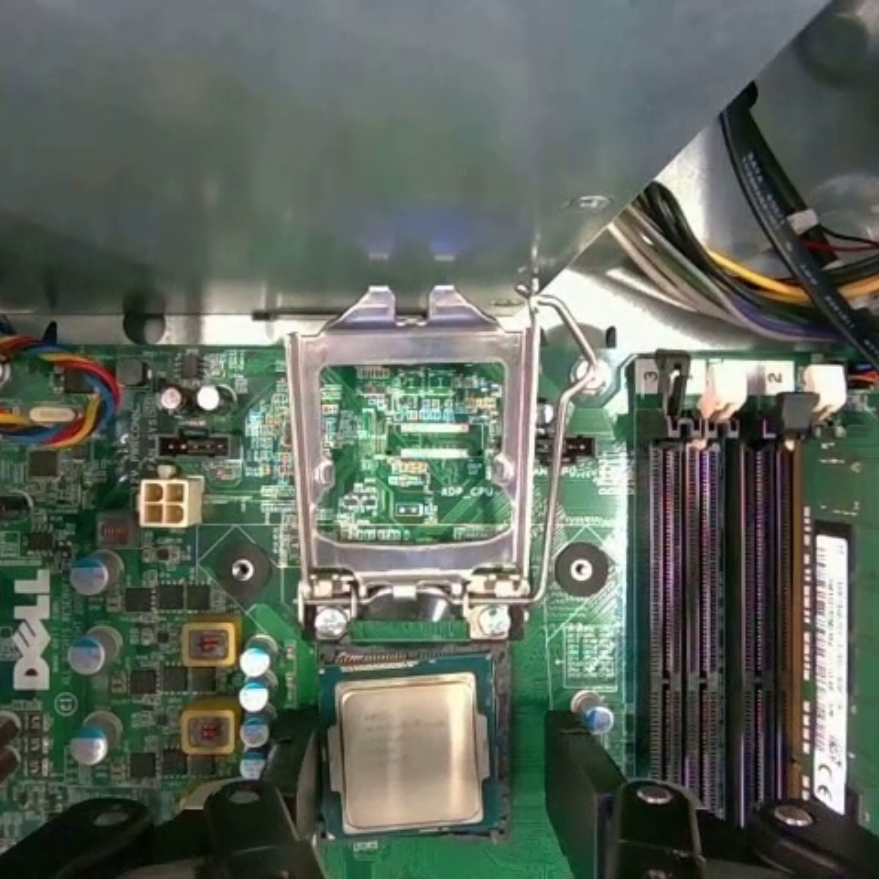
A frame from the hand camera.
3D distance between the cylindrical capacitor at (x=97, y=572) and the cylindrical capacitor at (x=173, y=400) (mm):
40
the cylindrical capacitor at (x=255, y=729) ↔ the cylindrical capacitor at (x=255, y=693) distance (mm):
8
